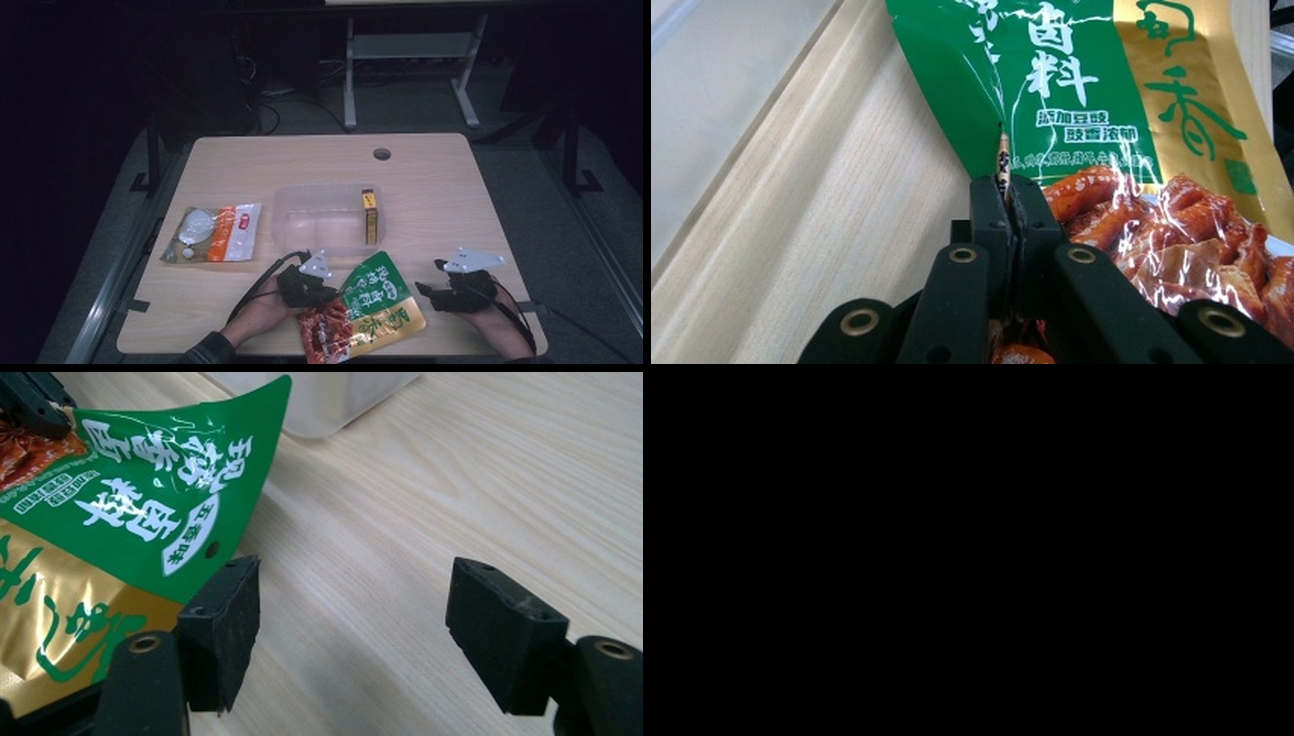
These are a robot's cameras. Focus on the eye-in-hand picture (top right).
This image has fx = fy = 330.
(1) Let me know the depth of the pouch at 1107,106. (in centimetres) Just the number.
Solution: 12.4
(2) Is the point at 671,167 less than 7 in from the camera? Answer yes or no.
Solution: Yes.
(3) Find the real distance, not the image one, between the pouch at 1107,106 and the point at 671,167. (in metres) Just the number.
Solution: 0.154
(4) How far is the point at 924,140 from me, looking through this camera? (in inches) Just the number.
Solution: 4.9
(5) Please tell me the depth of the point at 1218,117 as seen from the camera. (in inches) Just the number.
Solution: 5.3
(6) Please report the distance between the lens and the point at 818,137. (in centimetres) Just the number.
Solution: 12.1
